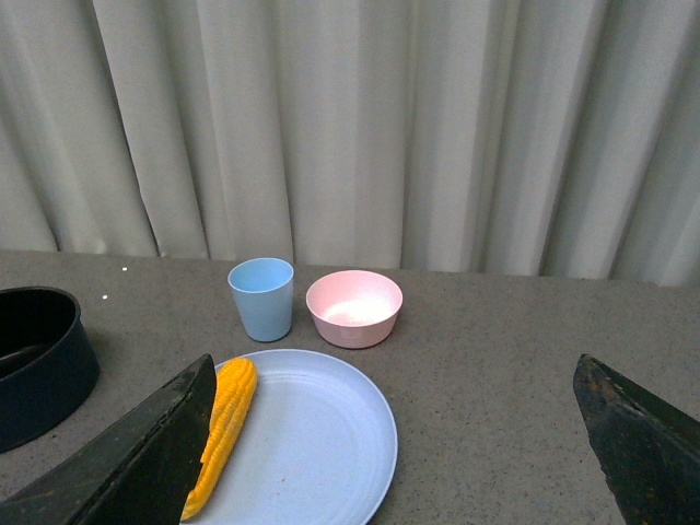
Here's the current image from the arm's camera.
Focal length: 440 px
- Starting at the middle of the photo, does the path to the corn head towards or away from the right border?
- Away from.
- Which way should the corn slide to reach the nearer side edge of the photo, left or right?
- Left.
